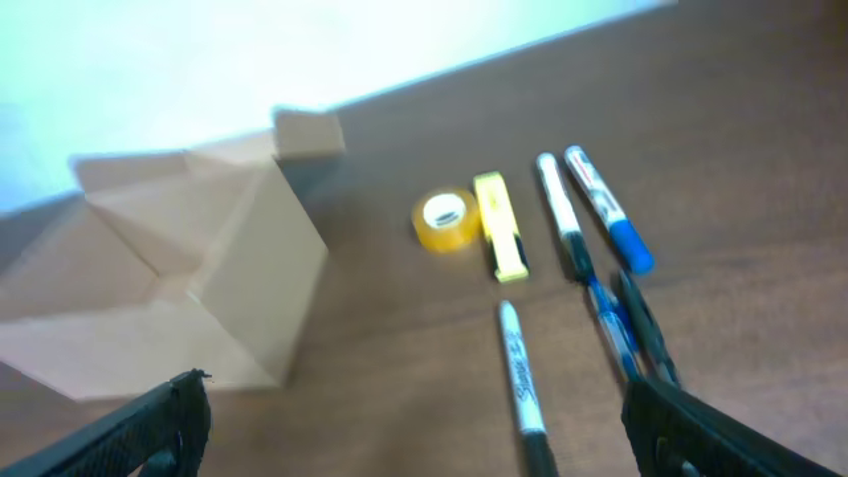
[request] Which edge should a side-to-side scan start from, left or right, if the blue pen seen at (626,237) is meant to come ahead of the tape roll?
[1] right
[2] left
[reply] 1
[request] Rotate this image 180 degrees: would the tape roll then appear higher than the dark pen seen at (645,329)?
[1] no
[2] yes
[reply] 1
[request] Would 'it's to the right of the tape roll' be a correct hint for locating the blue pen seen at (626,237) in this photo?
[1] no
[2] yes
[reply] 2
[request] Someone ordered these by distance from the lens, farthest first: the tape roll, then the dark pen seen at (645,329). Is that wrong or correct?
[1] wrong
[2] correct
[reply] 2
[request] First claim: the dark pen seen at (645,329) is nearer the camera than the tape roll. Second claim: the tape roll is nearer the camera than the dark pen seen at (645,329). Which is true, the first claim or the second claim?
[1] the second claim
[2] the first claim
[reply] 2
